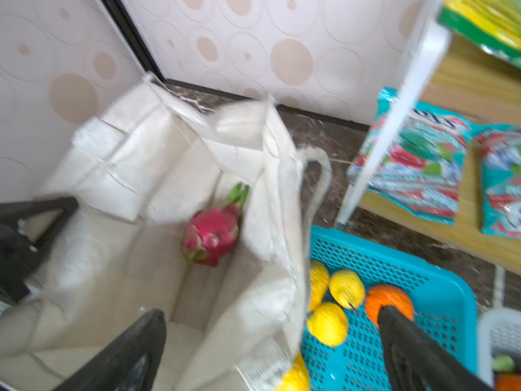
Q: After exchanging the two side halves of this picture, would the right half contain the yellow toy fruit near <347, 287>?
A: No
Q: In the camera image, is it false that the dragon fruit near <210, 235> isn't on the orange round fruit near <384, 295>'s right?
A: No
Q: Reading the image from its right edge, does the yellow toy fruit near <347, 287> come later than the dragon fruit near <210, 235>?
A: No
Q: Suppose the orange round fruit near <384, 295> is slid to the left in the camera's view while the gripper stays still. Relative to the gripper, is the orange round fruit near <384, 295> moving toward it or away from it?
A: Toward it
